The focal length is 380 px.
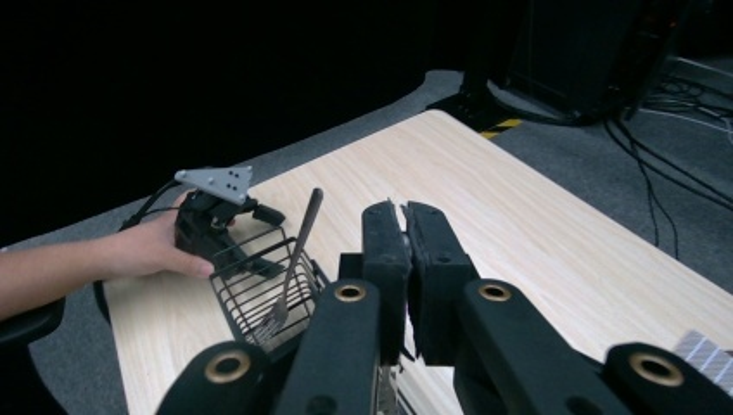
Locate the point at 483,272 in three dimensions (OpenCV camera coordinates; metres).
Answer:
(0.144, 0.078, 0.457)

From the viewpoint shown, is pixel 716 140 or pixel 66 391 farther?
pixel 716 140

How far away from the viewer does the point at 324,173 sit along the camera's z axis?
59.6cm

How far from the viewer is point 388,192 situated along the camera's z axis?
0.559 m

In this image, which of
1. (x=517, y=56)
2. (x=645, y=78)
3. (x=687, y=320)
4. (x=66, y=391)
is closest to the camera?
(x=687, y=320)

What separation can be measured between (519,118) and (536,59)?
27.0cm

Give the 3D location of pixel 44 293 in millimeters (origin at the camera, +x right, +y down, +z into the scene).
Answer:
(-323, 85, 374)

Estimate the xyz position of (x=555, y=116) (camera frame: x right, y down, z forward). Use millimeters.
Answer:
(887, -426, 1734)

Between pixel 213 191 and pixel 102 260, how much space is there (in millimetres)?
140

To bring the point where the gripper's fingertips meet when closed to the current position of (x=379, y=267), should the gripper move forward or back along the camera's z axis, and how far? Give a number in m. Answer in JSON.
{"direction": "back", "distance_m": 0.033}

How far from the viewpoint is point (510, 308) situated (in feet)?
0.217

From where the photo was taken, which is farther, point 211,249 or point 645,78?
point 645,78

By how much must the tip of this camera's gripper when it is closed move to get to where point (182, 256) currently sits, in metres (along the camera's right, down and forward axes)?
(-0.209, 0.045, 0.297)

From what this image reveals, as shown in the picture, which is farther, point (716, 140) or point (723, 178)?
point (716, 140)

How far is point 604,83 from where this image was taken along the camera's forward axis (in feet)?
5.043

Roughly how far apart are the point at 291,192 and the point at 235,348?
521mm

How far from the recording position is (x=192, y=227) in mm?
407

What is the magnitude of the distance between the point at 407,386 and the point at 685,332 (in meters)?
0.303

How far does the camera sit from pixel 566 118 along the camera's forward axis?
1.709 meters

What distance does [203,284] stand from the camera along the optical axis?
1.519ft

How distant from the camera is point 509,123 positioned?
1.749 meters

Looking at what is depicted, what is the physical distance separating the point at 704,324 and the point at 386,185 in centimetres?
40.6

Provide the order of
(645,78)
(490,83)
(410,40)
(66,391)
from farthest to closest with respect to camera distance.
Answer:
(490,83) > (645,78) > (410,40) > (66,391)

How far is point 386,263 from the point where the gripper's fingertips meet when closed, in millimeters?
33

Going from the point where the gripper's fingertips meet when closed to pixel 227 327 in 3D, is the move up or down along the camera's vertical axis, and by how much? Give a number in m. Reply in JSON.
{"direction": "down", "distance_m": 0.126}

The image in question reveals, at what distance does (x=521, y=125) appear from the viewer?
173.8cm

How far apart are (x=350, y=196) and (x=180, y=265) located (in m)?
0.248
